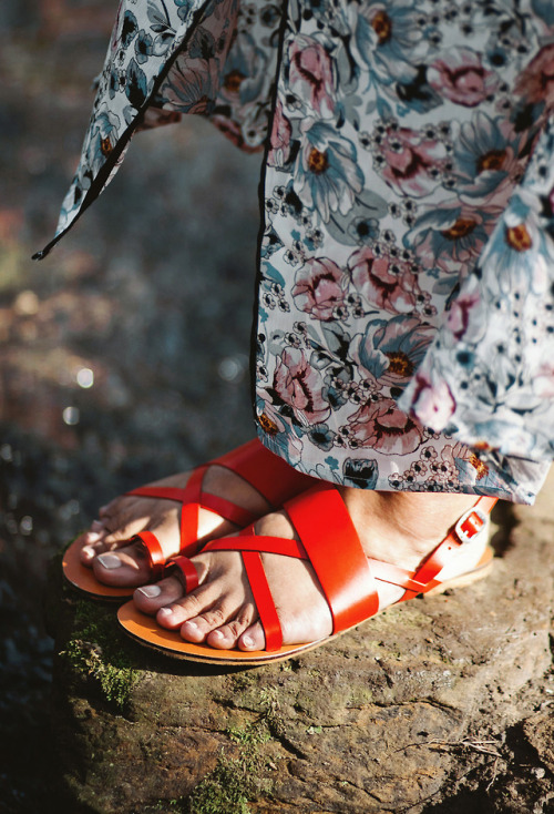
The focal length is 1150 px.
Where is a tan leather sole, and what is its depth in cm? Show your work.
Location: (254, 659)
Edges: (134, 639), (486, 576)
Apparent size = sqrt((486 - 134)**2 + (639 - 576)**2) = 358 px
Real size ~ 21.5 cm
Distance from the camera = focal length * real size / apparent size = 1150 * 21.5 / 358 = 69.1 cm
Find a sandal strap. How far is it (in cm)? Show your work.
Location: (335, 555)
Edges: (309, 489), (360, 621)
Apparent size = sqrt((360 - 309)**2 + (621 - 489)**2) = 142 px
Real size ~ 8.7 cm
Distance from the camera = focal length * real size / apparent size = 1150 * 8.7 / 142 = 70.5 cm
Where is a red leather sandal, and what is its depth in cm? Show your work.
Location: (330, 573)
Edges: (124, 627), (486, 530)
Apparent size = sqrt((486 - 124)**2 + (627 - 530)**2) = 375 px
Real size ~ 23.2 cm
Distance from the camera = focal length * real size / apparent size = 1150 * 23.2 / 375 = 71.1 cm
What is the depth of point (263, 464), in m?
0.782
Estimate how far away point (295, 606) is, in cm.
69.4
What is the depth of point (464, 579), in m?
0.785
